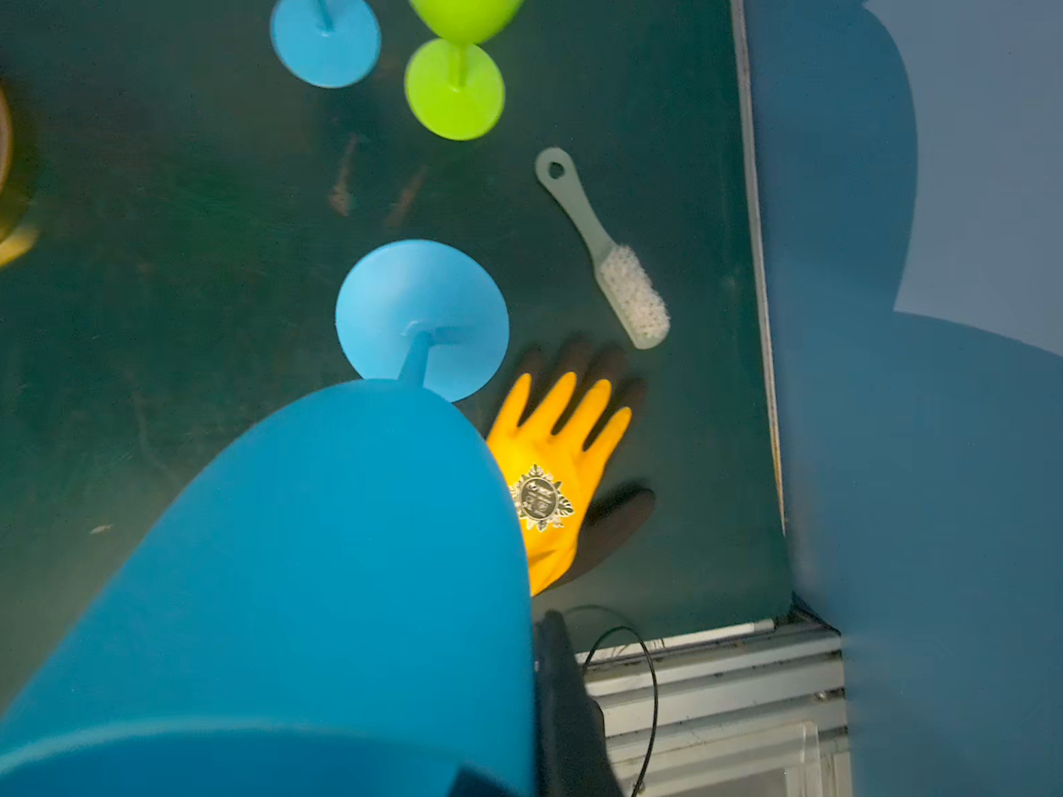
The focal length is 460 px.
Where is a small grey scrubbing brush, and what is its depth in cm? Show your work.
Pixel: (635, 300)
Endpoints: (547, 148), (660, 343)
Size in the image = sqrt((660 - 547)^2 + (343 - 148)^2) = 225 px
Actual size: about 16.9 cm
Depth = focal length * actual size / size in the image = 460 * 16.9 / 225 = 34.6 cm
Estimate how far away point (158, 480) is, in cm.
31.0
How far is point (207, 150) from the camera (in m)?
0.323
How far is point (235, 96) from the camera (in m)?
0.328
